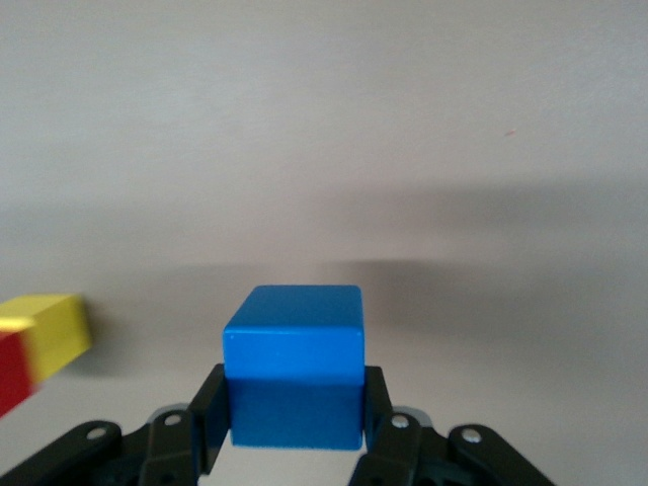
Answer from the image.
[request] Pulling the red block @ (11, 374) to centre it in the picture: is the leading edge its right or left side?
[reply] Right.
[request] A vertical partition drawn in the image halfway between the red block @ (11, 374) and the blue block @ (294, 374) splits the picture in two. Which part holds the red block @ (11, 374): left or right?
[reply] Left.
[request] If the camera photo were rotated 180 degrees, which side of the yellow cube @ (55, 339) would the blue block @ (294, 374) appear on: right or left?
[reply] Left.
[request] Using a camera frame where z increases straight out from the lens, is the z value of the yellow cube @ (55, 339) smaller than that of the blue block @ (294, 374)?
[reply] No.
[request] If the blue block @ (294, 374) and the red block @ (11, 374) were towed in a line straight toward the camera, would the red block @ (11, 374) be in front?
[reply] No.
